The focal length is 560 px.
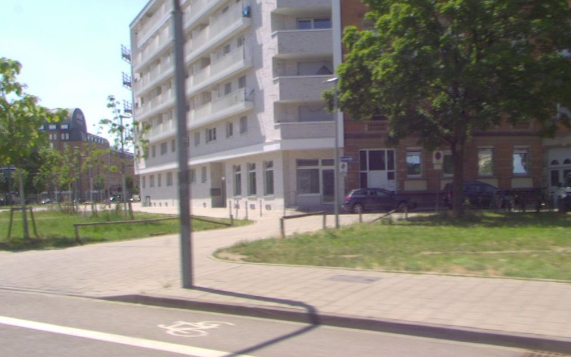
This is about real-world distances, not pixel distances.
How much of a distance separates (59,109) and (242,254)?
10.9 metres

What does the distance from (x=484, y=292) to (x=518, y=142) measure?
30.8 meters

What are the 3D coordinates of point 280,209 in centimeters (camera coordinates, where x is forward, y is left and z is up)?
(3688, 29, -197)

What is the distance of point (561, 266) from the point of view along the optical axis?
9.18 metres

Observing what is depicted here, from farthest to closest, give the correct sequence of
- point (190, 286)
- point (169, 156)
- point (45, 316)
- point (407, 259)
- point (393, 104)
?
point (169, 156) → point (393, 104) → point (407, 259) → point (190, 286) → point (45, 316)

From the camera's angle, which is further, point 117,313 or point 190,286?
point 190,286

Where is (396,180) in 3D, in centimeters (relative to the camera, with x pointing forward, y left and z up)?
(3517, -714, -13)

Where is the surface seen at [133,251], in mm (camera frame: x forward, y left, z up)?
(14727, 3887, -1823)

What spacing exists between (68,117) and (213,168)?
2802cm

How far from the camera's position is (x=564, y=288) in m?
7.49

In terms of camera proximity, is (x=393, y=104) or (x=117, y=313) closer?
(x=117, y=313)

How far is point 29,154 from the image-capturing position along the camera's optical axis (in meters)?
19.8

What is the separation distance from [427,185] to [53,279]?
90.9 feet

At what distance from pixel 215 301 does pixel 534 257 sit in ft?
20.7

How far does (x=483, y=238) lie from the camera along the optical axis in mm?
13668

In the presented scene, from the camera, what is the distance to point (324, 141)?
3499 cm

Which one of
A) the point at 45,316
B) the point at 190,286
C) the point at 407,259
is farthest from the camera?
the point at 407,259

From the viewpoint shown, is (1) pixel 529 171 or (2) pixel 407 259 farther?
(1) pixel 529 171

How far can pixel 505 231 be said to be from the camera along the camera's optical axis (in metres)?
15.1

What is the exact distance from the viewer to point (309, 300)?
760cm

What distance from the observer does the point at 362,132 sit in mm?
35145

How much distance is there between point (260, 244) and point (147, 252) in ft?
9.21

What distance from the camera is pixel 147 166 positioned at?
217 feet
